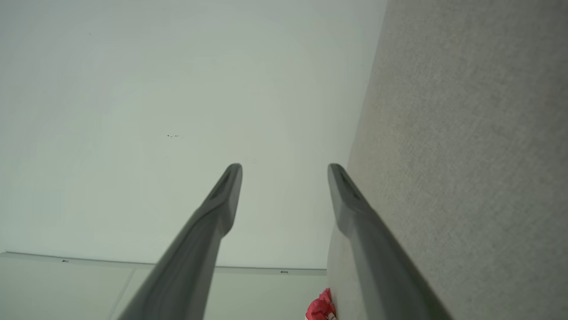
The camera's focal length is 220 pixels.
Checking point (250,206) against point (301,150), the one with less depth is point (301,150).
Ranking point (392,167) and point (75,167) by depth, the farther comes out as point (75,167).
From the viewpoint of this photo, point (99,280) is 89.6 cm away.
